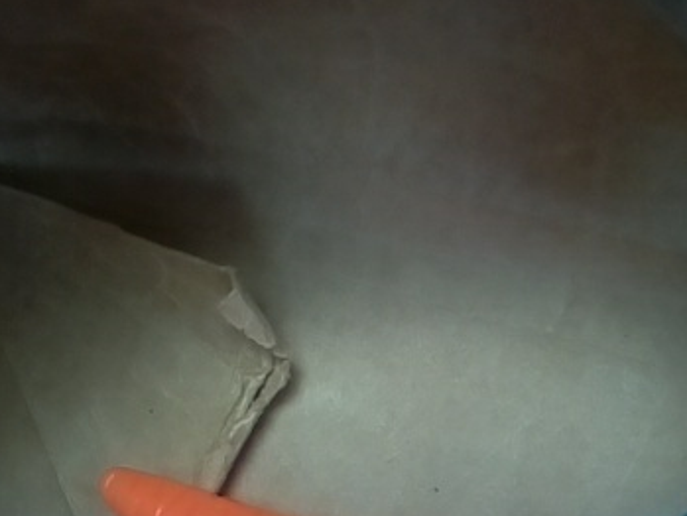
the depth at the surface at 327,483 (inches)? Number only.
5

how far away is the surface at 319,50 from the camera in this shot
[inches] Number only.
4

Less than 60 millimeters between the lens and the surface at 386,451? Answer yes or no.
no

